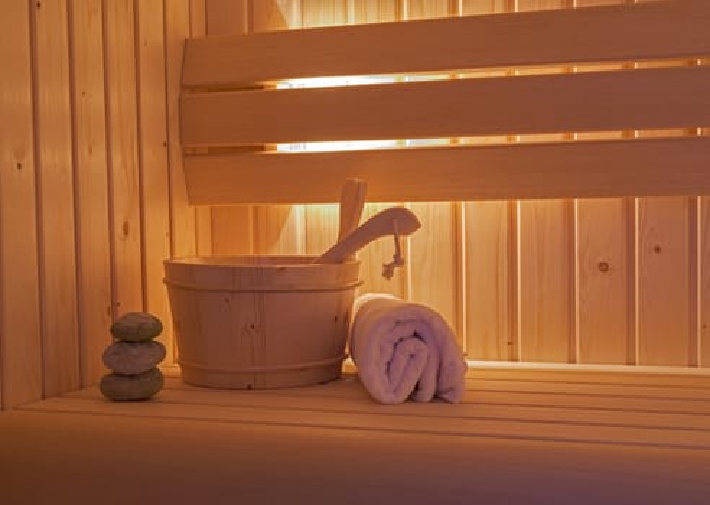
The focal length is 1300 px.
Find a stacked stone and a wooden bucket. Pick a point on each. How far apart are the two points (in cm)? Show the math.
Stacked stone: at (133, 358), depth ≈ 172.8 cm
Wooden bucket: at (260, 319), depth ≈ 174.2 cm
Gap in the image plane ≈ 17.5 cm
Depth gap = 174.2 − 172.8 = 1.4 cm
Distance = √(gap in the image plane² + depth gap²) = √(17.5² + 1.4²) = 17.6 cm
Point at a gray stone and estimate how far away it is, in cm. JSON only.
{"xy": [133, 357], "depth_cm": 172.9}
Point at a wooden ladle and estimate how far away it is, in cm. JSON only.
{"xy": [373, 231], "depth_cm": 178.7}
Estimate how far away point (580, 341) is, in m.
2.03
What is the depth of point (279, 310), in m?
1.74
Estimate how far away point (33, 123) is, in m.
1.74
